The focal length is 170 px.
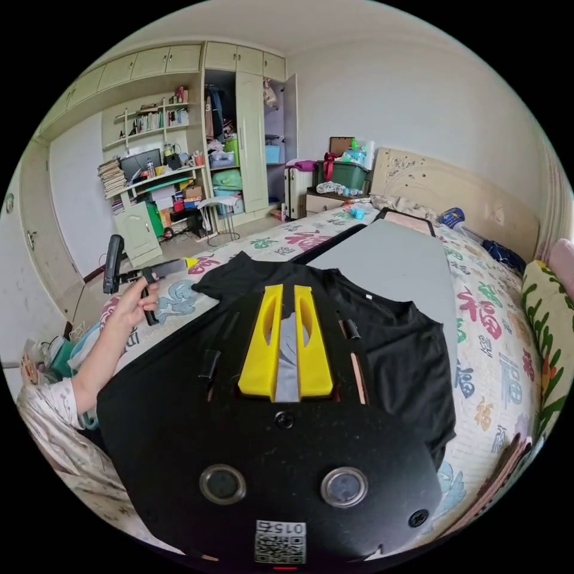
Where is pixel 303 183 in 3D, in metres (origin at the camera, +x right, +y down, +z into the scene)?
(0.247, -1.734, 2.370)

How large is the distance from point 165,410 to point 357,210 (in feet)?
5.174

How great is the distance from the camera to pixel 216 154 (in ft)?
6.520

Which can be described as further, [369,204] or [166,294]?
[369,204]

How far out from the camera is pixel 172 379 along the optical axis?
0.883 ft

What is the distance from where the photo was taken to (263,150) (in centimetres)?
238.9

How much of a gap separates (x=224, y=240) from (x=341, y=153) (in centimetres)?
228.6

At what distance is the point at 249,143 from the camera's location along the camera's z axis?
2151 millimetres

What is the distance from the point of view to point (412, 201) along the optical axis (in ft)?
5.476

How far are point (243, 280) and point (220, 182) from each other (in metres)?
2.739

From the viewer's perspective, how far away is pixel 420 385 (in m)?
0.249

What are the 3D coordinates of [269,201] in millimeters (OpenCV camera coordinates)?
(-393, -1921, 3247)

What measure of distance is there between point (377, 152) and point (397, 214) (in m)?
1.244

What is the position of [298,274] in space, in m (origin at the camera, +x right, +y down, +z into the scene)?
(0.032, -0.056, 0.527)

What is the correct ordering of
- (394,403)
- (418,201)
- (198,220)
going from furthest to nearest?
(198,220) → (418,201) → (394,403)

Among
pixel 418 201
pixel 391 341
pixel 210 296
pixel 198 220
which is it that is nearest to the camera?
pixel 391 341

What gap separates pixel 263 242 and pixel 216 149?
2578 mm

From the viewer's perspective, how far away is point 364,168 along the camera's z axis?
5.924 ft

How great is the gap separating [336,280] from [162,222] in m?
2.961

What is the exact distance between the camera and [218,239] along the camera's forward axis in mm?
2381

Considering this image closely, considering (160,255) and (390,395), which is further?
(160,255)

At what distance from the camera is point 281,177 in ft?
9.969

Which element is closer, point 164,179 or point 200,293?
point 200,293
